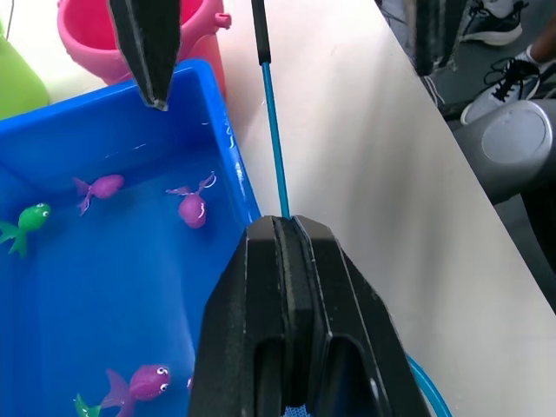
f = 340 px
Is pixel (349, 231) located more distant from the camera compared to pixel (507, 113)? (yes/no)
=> no
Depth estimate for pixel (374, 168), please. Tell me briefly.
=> Roughly 26.4 cm.
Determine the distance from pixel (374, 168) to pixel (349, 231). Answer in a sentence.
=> I'd say 5.7 cm.
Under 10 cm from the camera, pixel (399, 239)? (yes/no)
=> no
